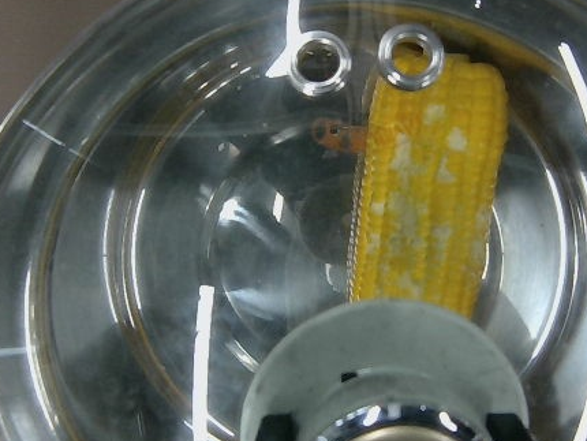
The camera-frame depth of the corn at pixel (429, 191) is 22 centimetres.
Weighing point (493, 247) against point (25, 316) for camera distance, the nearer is point (25, 316).
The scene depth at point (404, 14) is 19 centimetres.
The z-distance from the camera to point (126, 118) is 20 centimetres.
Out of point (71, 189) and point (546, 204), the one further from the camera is point (546, 204).
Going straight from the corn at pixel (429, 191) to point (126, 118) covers 10 centimetres.
